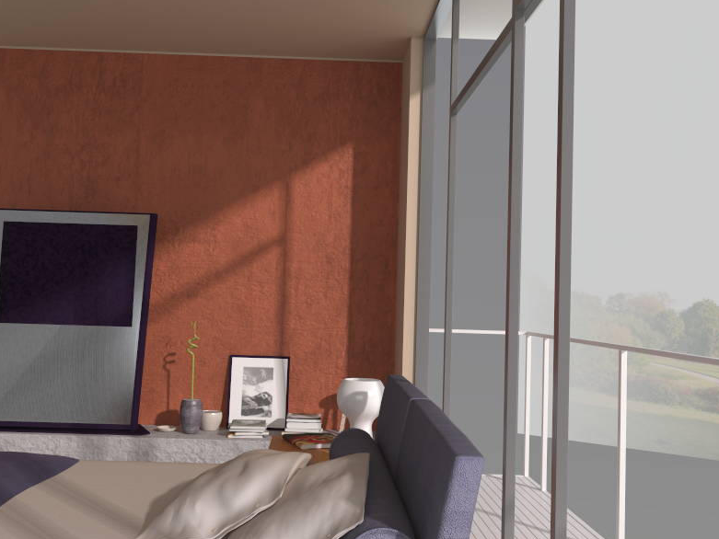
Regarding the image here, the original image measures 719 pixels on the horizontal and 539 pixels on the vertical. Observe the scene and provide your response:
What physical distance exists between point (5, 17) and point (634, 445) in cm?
1965

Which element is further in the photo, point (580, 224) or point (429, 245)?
point (580, 224)

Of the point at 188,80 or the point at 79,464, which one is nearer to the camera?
the point at 79,464

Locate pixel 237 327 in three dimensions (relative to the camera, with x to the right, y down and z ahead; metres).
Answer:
(-0.94, 0.45, 6.25)

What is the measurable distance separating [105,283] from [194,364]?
3.10 feet

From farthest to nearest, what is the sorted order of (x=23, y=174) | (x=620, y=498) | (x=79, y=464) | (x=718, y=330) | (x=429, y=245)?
(x=718, y=330), (x=23, y=174), (x=429, y=245), (x=620, y=498), (x=79, y=464)

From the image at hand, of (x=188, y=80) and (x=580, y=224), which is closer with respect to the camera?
(x=188, y=80)

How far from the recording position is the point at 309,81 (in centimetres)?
636

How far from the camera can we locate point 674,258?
2116cm

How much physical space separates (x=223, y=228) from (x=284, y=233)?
0.47 m

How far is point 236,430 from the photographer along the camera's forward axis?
5.74 m

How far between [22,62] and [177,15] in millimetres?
1590

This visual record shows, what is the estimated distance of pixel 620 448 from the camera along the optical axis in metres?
3.99

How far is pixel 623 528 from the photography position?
13.0 feet

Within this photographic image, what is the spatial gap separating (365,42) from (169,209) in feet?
6.40

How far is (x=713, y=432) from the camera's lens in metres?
20.4

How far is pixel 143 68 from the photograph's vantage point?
20.7 ft

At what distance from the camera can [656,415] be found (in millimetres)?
21227

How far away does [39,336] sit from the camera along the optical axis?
573 cm

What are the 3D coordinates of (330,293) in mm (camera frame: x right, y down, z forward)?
(-222, 188, 6302)

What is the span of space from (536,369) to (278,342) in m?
18.0

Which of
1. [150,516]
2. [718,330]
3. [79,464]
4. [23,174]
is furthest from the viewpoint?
[718,330]

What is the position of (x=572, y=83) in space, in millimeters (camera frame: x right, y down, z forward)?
(667, -586, 2582)
